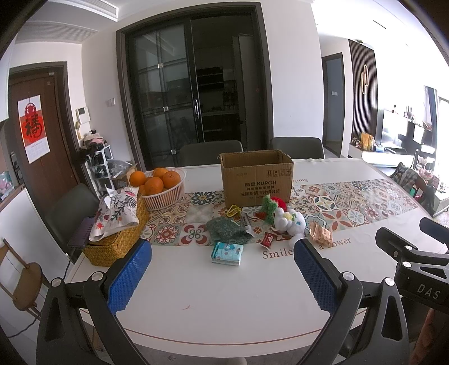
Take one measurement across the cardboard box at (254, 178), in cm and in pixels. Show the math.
Physical span: about 22.7 cm
Edges: (222, 181), (292, 175)
Apparent span = sqrt((292 - 222)^2 + (181 - 175)^2) = 70 px
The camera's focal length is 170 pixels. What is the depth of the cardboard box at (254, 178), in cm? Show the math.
Distance from the camera = focal length * physical span / apparent span = 170 * 22.7 / 70 = 55.1 cm
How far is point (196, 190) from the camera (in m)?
0.720
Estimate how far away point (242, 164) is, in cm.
65.2
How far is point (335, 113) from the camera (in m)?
2.877
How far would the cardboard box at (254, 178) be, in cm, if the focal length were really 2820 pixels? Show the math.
Distance from the camera = focal length * physical span / apparent span = 2820 * 22.7 / 70 = 914.5 cm
